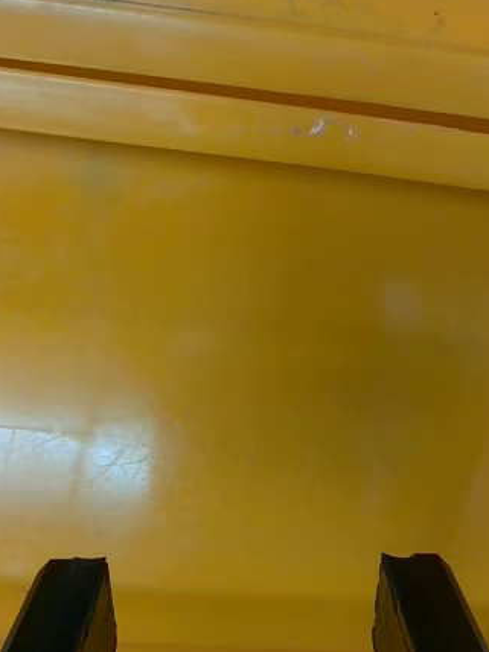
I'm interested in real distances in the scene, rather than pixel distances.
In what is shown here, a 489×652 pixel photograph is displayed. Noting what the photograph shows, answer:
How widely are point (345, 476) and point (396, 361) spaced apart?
0.063m

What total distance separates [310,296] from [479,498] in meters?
0.139

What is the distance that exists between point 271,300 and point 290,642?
200mm

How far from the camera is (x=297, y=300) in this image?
24.6 cm

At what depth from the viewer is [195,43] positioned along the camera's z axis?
0.145 m

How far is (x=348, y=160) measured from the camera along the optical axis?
0.520 ft

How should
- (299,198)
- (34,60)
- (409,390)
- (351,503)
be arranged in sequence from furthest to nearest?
(351,503), (409,390), (299,198), (34,60)

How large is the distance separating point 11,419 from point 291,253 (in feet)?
0.467

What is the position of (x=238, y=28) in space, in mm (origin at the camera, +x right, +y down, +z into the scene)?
(-2, -75, 146)

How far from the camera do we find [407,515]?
0.974 feet

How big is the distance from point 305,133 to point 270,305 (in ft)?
0.331

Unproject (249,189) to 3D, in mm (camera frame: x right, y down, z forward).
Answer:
(2, -52, 226)

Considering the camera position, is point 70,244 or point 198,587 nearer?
point 70,244

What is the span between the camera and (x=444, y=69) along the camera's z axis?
0.489 ft

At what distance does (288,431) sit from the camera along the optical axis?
273mm

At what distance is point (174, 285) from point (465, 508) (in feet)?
0.595

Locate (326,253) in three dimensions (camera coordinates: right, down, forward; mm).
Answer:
(33, -29, 238)

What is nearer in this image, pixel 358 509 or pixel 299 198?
pixel 299 198

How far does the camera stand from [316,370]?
260 mm

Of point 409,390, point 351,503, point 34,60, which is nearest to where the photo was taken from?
point 34,60

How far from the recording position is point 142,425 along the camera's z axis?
0.881 ft

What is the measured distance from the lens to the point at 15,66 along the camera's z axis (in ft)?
0.483

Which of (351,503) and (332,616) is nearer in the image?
(351,503)
